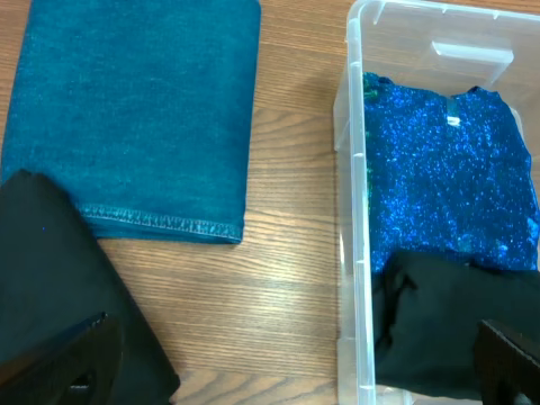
Q: how far away is the point at x=357, y=186 from the camera in this shot
(a) 13.5 centimeters
(b) 27.0 centimeters
(c) 53.8 centimeters
A: (b)
Q: Say whether the point at x=291, y=321 is located less than 28 centimeters from the camera that shot this.
(a) No
(b) Yes
A: (a)
Q: What's the range from the camera to the point at x=171, y=80?
(a) 36.1 centimeters
(b) 74.6 centimeters
A: (a)
Q: How much is the distance from the point at x=371, y=16 to the point at x=171, y=80?
(a) 19.6 centimeters
(b) 31.7 centimeters
A: (a)
Q: Of the point at x=314, y=284 and the point at x=371, y=16, which has the smaller depth?
(a) the point at x=314, y=284
(b) the point at x=371, y=16
A: (b)
Q: Find the depth of the point at x=51, y=226.
(a) 20.3 centimeters
(b) 13.0 centimeters
(c) 31.7 centimeters
A: (c)
Q: Depth reading at the point at x=330, y=152?
(a) 21.6 centimeters
(b) 11.2 centimeters
(c) 41.7 centimeters
A: (c)
Q: Estimate how far the point at x=330, y=152 lies from the point at x=51, y=226 in the physical scene.
(a) 14.9 centimeters
(b) 28.2 centimeters
(c) 53.1 centimeters
A: (b)
